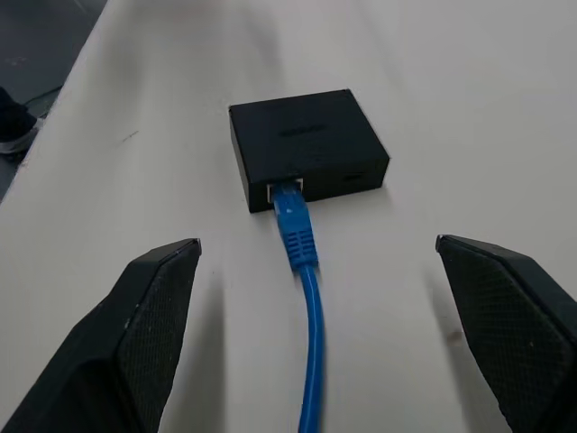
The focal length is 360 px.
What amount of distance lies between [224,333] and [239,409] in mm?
23

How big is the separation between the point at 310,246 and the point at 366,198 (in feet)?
0.138

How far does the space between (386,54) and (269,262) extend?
0.554 ft

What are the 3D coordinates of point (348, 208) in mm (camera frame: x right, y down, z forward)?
(27, -3, 149)

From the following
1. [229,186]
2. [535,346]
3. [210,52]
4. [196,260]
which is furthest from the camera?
[210,52]

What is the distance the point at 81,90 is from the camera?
0.642 feet

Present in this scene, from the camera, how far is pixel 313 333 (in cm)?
10.9

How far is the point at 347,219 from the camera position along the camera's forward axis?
145mm

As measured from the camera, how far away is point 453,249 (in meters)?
0.094

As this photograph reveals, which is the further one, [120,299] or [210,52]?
[210,52]

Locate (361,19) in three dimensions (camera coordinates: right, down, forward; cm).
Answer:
(5.5, -14.1, 25.2)

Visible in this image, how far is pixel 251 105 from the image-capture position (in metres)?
0.158

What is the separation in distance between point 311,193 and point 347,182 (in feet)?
0.051

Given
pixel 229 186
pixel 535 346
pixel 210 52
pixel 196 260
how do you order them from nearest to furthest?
1. pixel 535 346
2. pixel 196 260
3. pixel 229 186
4. pixel 210 52

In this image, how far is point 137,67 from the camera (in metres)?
0.211

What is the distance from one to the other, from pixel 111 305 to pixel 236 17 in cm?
24.2

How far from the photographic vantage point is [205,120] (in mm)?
182

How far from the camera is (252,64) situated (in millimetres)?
215

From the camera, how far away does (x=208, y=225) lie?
0.142 meters

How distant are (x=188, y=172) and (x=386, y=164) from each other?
85mm

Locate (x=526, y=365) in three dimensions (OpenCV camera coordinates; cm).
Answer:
(4.5, 2.8, 6.6)

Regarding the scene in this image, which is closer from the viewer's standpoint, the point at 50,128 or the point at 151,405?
the point at 151,405

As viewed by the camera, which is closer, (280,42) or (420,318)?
(420,318)
